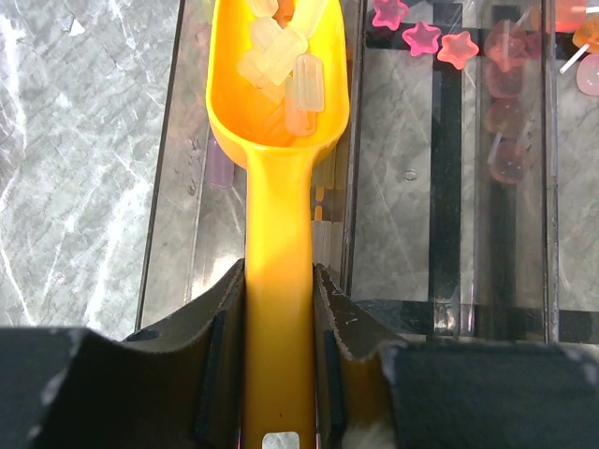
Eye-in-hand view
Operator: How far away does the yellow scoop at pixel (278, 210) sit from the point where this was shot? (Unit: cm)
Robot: around 12.9 centimetres
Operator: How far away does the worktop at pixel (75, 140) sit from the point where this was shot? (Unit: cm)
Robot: around 21.5 centimetres
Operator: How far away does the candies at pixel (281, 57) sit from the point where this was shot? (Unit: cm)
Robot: around 17.1 centimetres
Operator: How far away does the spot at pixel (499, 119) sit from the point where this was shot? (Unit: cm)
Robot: around 20.9 centimetres
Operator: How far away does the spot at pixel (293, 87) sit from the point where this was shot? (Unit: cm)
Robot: around 16.9 centimetres
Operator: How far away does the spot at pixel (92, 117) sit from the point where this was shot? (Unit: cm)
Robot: around 21.7 centimetres
